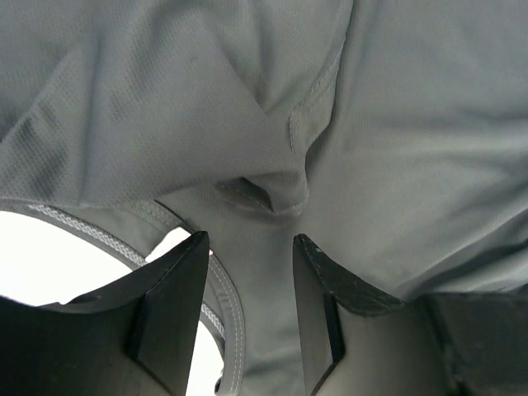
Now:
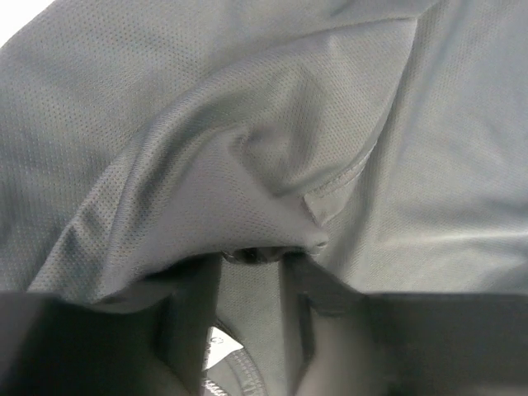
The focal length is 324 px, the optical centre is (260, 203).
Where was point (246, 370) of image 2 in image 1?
[219, 279]
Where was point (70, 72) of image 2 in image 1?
out of view
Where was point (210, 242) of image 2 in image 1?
moved
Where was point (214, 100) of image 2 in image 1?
out of view
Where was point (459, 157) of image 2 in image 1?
[429, 60]
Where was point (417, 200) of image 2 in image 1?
[384, 105]
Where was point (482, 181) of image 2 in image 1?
[455, 86]
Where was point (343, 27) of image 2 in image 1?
out of view
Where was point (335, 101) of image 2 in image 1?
out of view
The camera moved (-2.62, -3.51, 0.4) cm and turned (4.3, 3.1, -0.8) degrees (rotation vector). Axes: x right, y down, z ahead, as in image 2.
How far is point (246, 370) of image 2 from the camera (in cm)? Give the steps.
Match in image 1: (219, 279)
Lens distortion: small
Corrected for the turn = (219, 279) rotated by (-4.3, -3.1, 0.8) degrees = (199, 305)
Shift in y = 305 - 370 = -65 px
Pixels from centre = 305 - 203 = 102 px
Depth = (focal length × move down - pixels from centre × move ahead) / shift = (324 × (-3.51) - 102 × 0.4) / (-65) = (-1137.24 - 40.8) / (-65) = -1178.04 / (-65) = 18.1 cm
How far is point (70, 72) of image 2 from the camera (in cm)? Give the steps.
Match in image 1: out of view, so can't triangulate
Depth ≈ 10.9 cm
